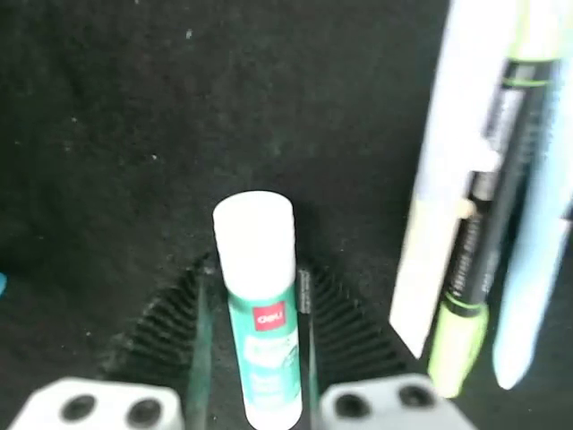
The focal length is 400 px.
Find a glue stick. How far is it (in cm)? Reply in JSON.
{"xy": [253, 219], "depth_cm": 10.6}
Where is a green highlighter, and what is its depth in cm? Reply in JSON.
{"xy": [462, 317], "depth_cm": 12.5}
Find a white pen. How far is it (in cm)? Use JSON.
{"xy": [480, 27], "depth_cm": 8.9}
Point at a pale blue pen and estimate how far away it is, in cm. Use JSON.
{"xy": [546, 219], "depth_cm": 10.9}
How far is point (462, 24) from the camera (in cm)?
9.0
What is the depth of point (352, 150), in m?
0.109
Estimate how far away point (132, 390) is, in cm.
7.8
